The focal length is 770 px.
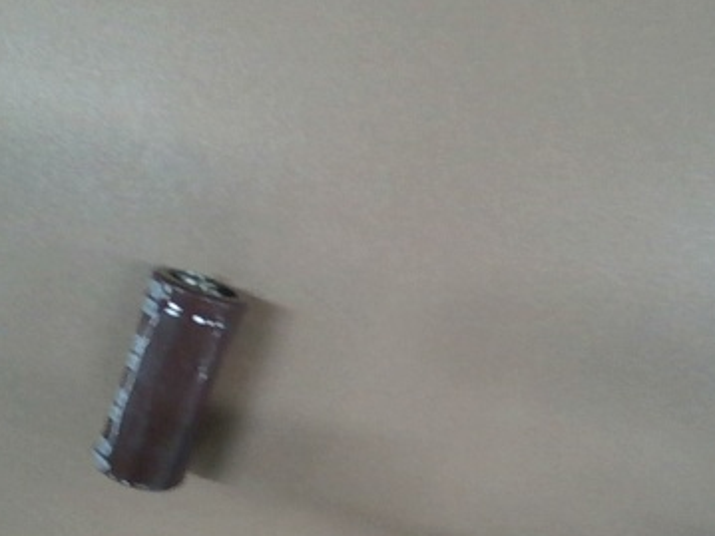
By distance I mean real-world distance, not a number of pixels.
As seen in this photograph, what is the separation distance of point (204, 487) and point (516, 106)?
15.1 cm

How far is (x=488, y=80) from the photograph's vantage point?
9.00 inches

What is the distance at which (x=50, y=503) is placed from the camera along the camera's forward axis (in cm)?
24.9

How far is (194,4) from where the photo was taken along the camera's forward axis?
0.776 feet

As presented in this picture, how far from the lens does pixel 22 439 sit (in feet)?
0.817

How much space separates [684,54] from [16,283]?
0.696ft

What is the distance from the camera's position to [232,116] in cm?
23.7

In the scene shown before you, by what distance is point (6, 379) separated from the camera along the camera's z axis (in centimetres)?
24.9

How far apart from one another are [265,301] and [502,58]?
0.099m

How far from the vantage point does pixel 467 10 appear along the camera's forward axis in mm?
228

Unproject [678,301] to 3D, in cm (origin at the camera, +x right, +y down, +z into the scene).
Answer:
(9.3, 1.0, 22.6)

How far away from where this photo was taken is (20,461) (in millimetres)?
249

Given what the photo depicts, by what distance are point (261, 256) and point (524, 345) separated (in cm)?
8.4

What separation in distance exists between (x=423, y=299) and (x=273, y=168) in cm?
6.0

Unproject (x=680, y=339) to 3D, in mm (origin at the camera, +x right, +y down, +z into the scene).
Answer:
(94, 21, 226)

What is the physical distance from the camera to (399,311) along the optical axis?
23.4cm

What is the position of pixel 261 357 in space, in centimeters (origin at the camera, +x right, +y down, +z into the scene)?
(-3.0, 2.8, 23.9)
